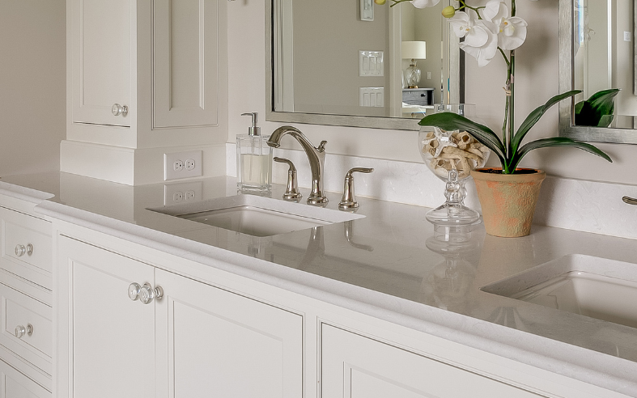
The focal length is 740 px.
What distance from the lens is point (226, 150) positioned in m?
2.42

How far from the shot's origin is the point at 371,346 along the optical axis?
114cm

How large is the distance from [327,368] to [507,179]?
487 mm

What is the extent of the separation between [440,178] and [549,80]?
310 mm

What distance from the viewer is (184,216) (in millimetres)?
1922

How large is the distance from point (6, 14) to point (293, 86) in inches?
38.6

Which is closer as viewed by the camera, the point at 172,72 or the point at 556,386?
the point at 556,386

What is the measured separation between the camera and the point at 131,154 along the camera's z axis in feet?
7.33

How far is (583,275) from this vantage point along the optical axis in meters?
1.27

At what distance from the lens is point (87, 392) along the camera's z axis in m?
1.88

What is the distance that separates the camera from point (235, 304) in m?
1.39

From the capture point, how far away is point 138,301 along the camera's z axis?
163 cm

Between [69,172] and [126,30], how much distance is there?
0.56 m

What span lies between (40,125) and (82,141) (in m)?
0.15

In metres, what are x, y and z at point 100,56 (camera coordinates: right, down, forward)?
(-0.67, -0.45, 2.37)

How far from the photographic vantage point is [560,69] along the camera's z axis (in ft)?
4.80

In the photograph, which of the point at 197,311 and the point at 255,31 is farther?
the point at 255,31

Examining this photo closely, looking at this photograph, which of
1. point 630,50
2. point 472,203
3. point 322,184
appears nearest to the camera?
point 630,50

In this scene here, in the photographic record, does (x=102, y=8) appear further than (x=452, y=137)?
Yes

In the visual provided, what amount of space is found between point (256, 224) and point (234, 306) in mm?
657

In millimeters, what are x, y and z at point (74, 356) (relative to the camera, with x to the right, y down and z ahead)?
(-565, 361, 1922)

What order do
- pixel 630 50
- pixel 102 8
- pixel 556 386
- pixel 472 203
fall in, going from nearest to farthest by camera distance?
pixel 556 386 → pixel 630 50 → pixel 472 203 → pixel 102 8

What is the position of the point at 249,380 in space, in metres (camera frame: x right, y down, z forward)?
(-0.11, 0.31, 1.37)
